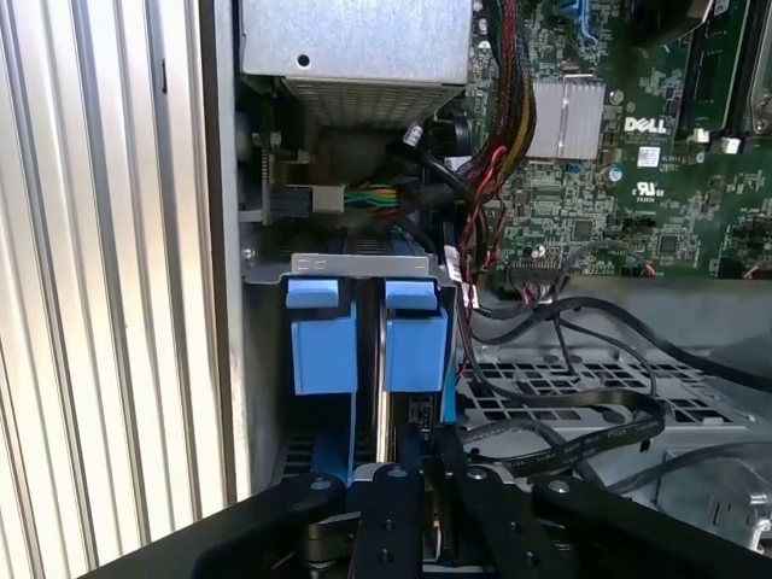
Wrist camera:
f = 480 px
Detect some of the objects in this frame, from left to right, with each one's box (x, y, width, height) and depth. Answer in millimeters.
- corrugated metal panel: [0, 0, 226, 578]; 321 mm
- silver metal power supply: [241, 0, 232, 128]; 130 mm
- multicolored wire bundle: [344, 185, 54, 24]; 217 mm
- black flat cable: [390, 214, 48, 41]; 235 mm
- black flat cable: [399, 183, 59, 32]; 230 mm
- white cable connector: [403, 123, 20, 25]; 242 mm
- white cable connector: [444, 156, 28, 16]; 246 mm
- black flat cable: [458, 419, 148, 70]; 235 mm
- multicolored wire bundle: [461, 0, 76, 200]; 214 mm
- green motherboard: [466, 0, 306, 279]; 292 mm
- black flat cable: [473, 303, 65, 18]; 299 mm
- silver heat sink: [527, 77, 79, 83]; 270 mm
- black flat cable: [552, 240, 96, 59]; 296 mm
- black flat cable: [607, 441, 165, 54]; 228 mm

